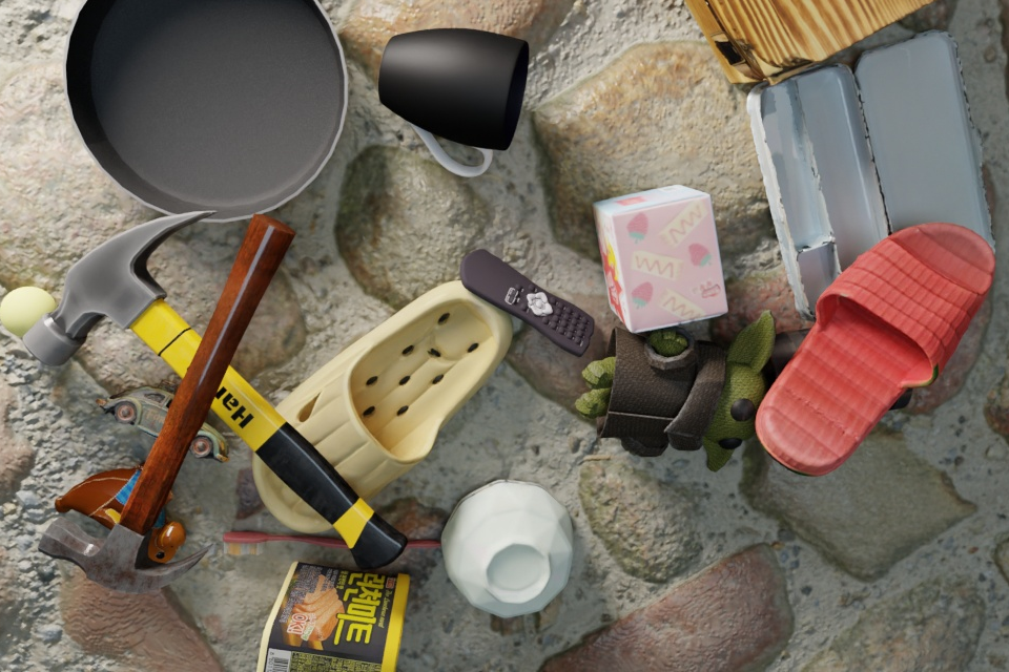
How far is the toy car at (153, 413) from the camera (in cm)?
77.0
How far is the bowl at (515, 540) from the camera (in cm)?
81.0
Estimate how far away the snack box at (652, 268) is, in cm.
75.8
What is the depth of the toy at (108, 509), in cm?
79.1
